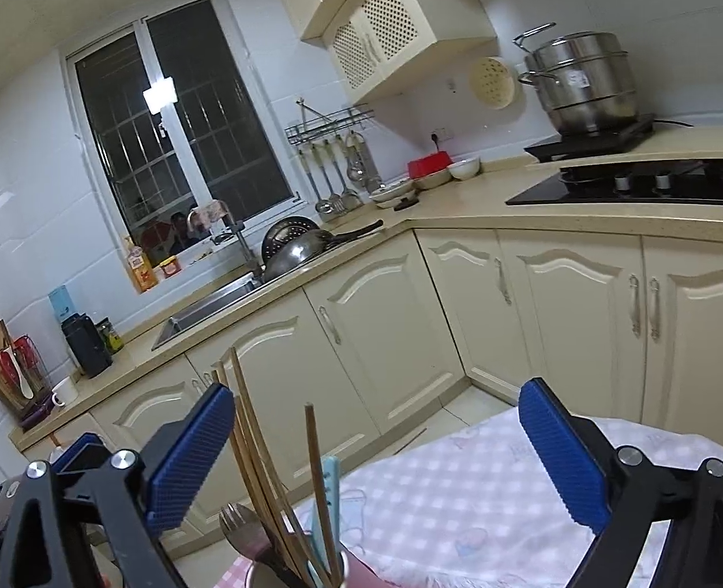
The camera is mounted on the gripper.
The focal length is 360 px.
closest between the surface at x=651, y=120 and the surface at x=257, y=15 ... the surface at x=651, y=120
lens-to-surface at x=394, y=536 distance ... 1 foot
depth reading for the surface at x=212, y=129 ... 5 feet
